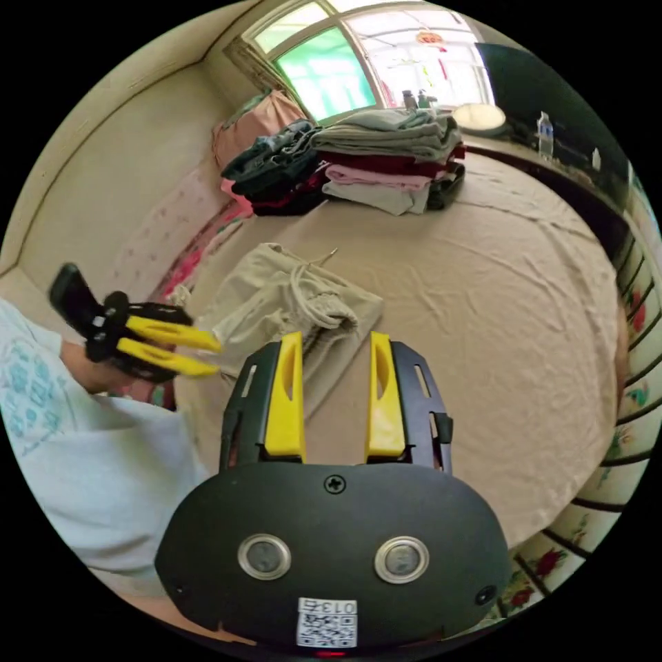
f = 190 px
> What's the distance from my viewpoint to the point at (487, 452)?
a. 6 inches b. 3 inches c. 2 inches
a. 6 inches
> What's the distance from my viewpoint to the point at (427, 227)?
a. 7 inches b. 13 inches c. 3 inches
b. 13 inches
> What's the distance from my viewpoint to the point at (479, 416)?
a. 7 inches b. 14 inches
a. 7 inches
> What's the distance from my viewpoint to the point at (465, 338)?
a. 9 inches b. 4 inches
a. 9 inches
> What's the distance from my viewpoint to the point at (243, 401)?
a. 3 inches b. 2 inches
a. 3 inches
